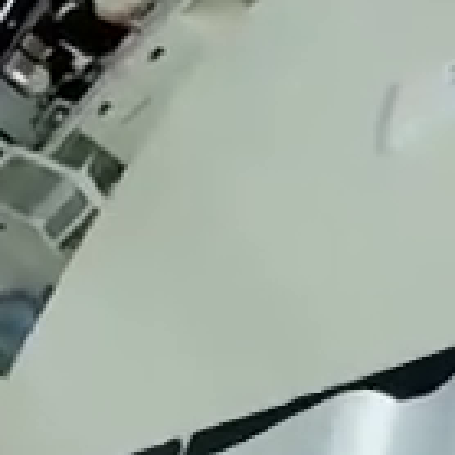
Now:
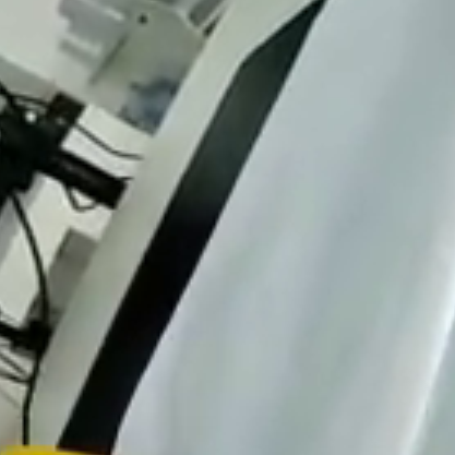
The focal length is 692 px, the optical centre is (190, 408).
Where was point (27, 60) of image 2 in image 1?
out of view
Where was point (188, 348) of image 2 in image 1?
out of view
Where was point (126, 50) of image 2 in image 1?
out of view
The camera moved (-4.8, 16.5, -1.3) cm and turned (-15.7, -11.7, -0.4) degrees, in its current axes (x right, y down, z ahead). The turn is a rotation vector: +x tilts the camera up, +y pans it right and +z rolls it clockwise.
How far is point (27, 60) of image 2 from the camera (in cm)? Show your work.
In image 1: out of view, so can't triangulate
Estimated depth ≈ 385.5 cm
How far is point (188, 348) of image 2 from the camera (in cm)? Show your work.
In image 1: out of view, so can't triangulate
Estimated depth ≈ 24.3 cm
